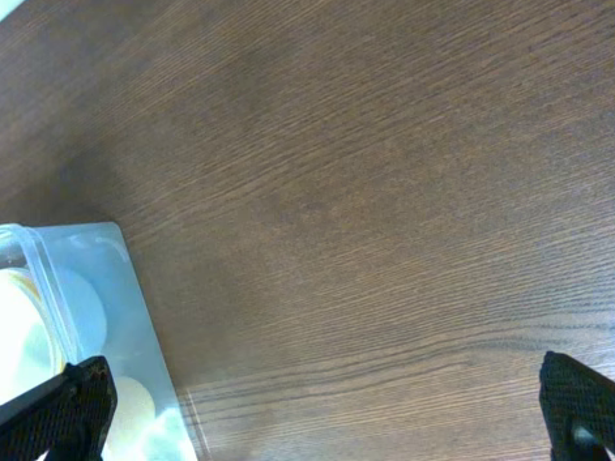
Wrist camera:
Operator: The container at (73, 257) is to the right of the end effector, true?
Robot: No
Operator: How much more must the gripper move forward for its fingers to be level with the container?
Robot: 216 millimeters
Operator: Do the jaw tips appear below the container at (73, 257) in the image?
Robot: Yes
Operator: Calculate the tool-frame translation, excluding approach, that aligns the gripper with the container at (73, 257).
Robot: 193 millimeters left and 90 millimeters down
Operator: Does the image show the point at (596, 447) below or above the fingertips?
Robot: Below
